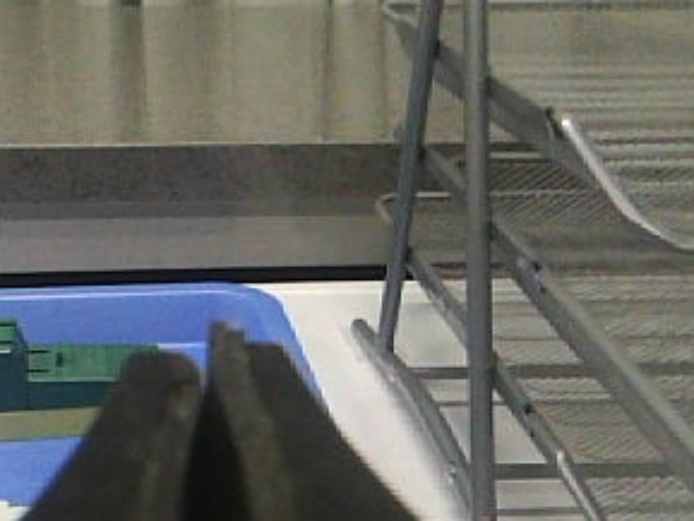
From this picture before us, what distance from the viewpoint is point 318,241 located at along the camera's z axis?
31.23 inches

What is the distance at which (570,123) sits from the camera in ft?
1.38

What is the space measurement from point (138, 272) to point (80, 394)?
21.6cm

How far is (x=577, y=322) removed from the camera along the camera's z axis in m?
0.42

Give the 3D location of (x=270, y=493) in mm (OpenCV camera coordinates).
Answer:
(-6, 17, 88)

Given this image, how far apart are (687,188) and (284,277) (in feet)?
1.24

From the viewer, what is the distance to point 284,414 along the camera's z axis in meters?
0.10

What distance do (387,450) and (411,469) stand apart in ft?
0.07

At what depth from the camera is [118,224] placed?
75.7 centimetres

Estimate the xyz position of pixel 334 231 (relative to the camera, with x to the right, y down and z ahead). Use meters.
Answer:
(-0.008, -0.019, 0.792)

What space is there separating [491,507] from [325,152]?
32.0 centimetres

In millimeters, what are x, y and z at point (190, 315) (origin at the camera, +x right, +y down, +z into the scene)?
(-90, 32, 682)

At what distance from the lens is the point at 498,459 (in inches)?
22.60

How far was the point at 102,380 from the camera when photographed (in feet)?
1.86

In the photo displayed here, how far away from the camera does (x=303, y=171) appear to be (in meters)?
0.77

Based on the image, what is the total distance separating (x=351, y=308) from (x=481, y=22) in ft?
1.01

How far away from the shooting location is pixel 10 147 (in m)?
0.72
